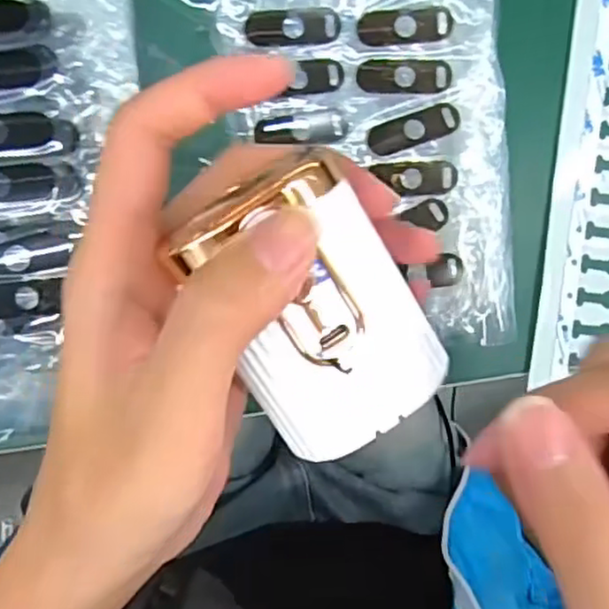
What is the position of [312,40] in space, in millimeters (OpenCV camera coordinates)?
(3, -113, 290)

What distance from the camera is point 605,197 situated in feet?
1.093

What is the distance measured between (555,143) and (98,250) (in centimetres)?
23.6

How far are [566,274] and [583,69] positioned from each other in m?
0.098

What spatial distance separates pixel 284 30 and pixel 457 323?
0.149 m

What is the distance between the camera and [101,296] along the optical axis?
0.181m

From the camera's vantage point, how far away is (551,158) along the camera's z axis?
327mm

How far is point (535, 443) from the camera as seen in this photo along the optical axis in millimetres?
158

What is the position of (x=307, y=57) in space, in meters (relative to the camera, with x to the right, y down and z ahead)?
(0.001, -0.106, 0.290)

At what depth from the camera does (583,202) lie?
13.03 inches

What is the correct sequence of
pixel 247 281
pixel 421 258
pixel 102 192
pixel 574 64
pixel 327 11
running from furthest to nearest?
pixel 574 64 → pixel 327 11 → pixel 421 258 → pixel 102 192 → pixel 247 281

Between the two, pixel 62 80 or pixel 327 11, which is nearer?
pixel 62 80

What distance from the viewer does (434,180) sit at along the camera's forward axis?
0.296 m

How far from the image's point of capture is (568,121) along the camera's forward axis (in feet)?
1.068

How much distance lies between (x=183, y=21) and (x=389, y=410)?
0.202m

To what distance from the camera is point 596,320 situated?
1.101 feet

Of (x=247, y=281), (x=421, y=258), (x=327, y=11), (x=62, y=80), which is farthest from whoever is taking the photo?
(x=327, y=11)

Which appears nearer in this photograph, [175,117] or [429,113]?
[175,117]

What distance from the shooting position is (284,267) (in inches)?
6.06

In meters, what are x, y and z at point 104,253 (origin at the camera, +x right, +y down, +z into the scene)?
(-0.055, -0.014, 0.183)

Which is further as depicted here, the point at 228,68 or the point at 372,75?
the point at 372,75

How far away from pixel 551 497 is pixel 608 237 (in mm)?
215

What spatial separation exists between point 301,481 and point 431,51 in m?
0.272
